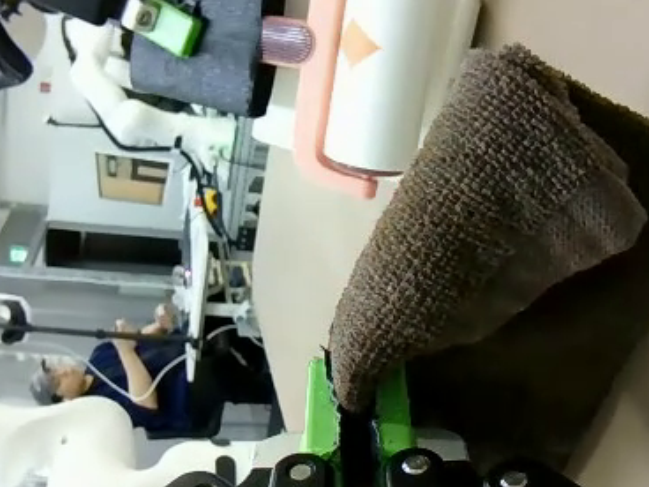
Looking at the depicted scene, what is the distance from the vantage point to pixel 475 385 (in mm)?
167

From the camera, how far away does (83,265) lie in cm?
567.2

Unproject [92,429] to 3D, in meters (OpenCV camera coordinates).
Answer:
(-0.284, 0.231, 0.738)

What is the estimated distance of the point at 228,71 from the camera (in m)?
0.329

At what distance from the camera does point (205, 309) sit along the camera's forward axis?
7.575ft

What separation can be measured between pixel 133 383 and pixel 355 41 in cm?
233.0

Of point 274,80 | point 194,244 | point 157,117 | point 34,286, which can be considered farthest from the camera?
point 34,286

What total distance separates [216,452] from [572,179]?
2.274ft

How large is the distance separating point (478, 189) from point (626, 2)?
123 mm

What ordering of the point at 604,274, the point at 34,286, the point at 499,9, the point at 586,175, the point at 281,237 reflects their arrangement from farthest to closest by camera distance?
the point at 34,286 > the point at 281,237 > the point at 499,9 > the point at 604,274 > the point at 586,175

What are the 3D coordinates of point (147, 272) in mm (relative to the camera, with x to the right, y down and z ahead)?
(-1621, 277, 5773)

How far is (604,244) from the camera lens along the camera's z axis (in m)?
0.138

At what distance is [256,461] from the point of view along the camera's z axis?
2.429ft

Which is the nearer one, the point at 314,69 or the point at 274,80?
the point at 314,69

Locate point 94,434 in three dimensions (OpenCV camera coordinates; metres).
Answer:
(-0.277, 0.233, 0.725)

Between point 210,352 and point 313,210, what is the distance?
1.992 metres

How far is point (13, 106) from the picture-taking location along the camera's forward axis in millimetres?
4944

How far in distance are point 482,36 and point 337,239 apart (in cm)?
23.8

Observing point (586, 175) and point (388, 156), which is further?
point (388, 156)

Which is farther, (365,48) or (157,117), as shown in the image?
(157,117)

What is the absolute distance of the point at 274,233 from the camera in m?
0.735

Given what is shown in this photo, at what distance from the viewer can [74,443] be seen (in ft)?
2.314
